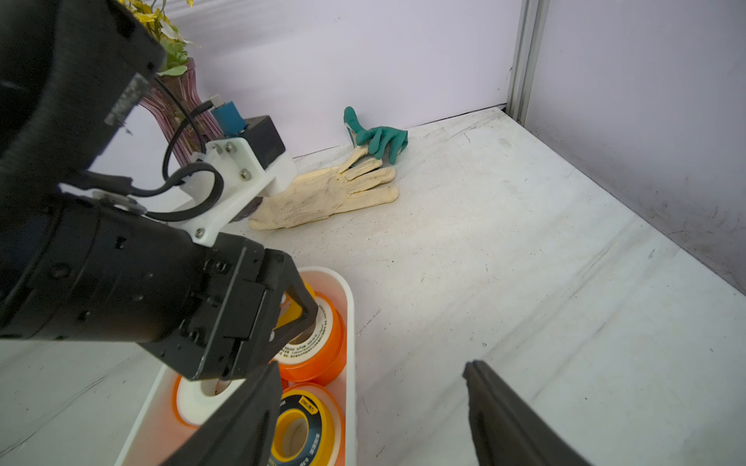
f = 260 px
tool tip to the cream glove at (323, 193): 38 cm.
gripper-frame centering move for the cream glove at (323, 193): Left 8 cm and down 6 cm.
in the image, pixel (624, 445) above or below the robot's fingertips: Below.
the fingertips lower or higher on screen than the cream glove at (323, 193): Lower.
